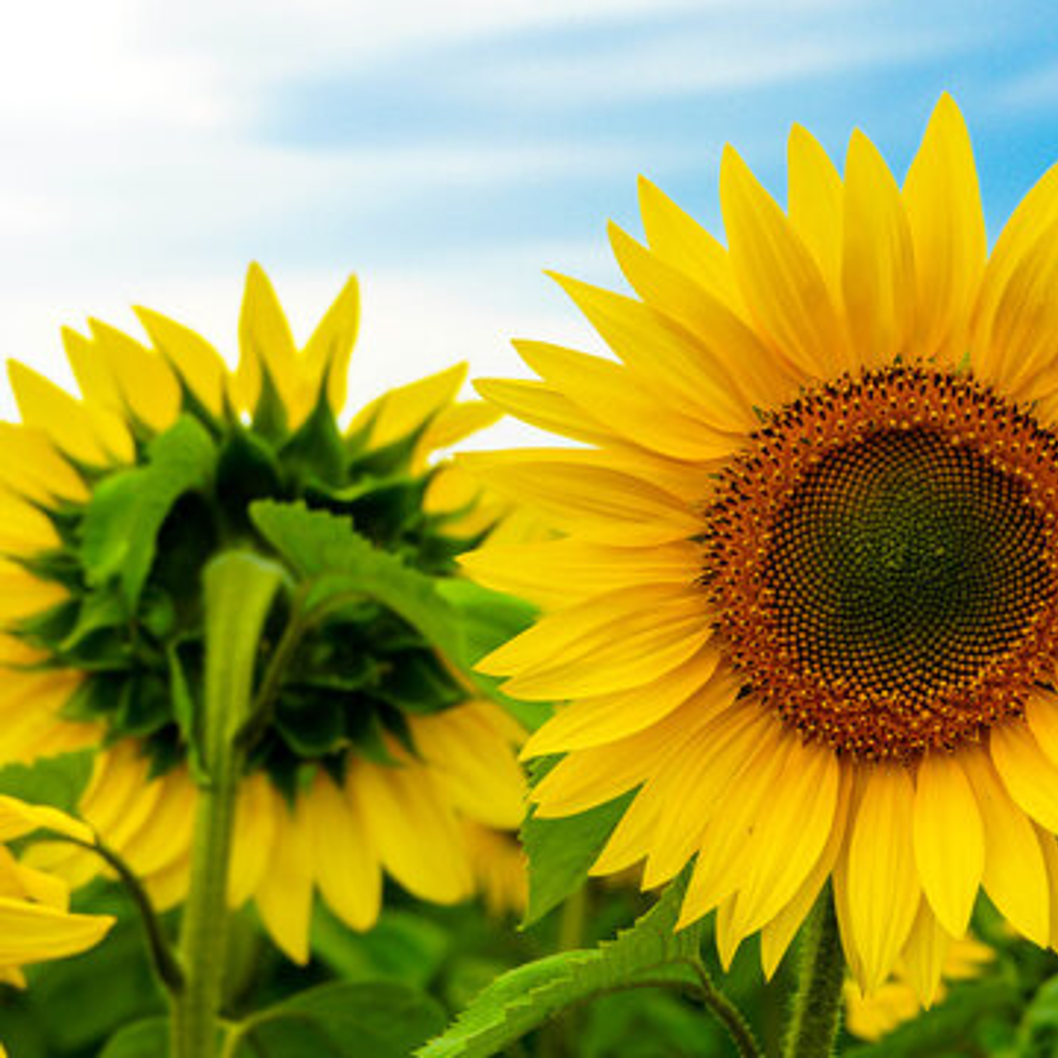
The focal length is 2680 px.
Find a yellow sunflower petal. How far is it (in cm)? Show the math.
Pixel: (944, 233)
Edges: (944, 360), (947, 95)
Apparent span = sqrt((947 - 944)**2 + (360 - 95)**2) = 265 px
Real span ~ 6.5 cm
Depth = focal length * real span / apparent span = 2680 * 6.5 / 265 = 65.7 cm
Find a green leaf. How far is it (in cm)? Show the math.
Pixel: (357, 571)
Edges: (251, 504), (462, 645)
Apparent span = sqrt((462 - 251)**2 + (645 - 504)**2) = 254 px
Real span ~ 7.4 cm
Depth = focal length * real span / apparent span = 2680 * 7.4 / 254 = 78.1 cm
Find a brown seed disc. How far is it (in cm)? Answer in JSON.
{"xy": [900, 562], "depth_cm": 71.0}
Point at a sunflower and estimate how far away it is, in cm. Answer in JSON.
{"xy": [897, 551], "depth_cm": 71.0}
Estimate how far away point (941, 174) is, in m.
0.655
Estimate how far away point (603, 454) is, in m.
0.673
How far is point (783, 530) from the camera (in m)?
0.707
